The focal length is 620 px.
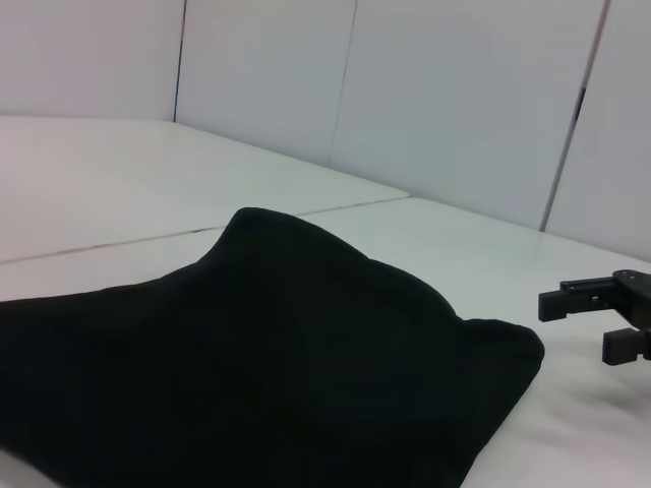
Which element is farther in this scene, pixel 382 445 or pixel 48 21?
pixel 48 21

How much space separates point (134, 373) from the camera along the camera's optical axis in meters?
0.324

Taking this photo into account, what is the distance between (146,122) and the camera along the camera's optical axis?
3.759 ft

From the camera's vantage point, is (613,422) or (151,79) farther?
(151,79)

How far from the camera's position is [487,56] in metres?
0.880

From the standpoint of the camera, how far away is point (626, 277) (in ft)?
1.423

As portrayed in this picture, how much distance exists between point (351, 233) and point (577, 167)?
35.7 cm

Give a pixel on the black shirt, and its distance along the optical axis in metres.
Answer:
[255, 366], 0.345 metres

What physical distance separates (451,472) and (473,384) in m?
0.089

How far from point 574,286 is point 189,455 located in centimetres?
29.1

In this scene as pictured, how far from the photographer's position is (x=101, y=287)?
0.430 meters

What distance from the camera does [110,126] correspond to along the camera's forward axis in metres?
1.043

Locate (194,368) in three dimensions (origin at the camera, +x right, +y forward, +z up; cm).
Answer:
(-6.7, 33.5, -6.5)

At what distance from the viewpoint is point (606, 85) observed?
80.3 centimetres

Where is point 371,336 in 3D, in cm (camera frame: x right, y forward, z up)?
(3.5, 40.7, -5.8)

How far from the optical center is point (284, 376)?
0.344 m

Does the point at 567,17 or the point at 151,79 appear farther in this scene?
the point at 151,79

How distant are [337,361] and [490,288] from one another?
262mm
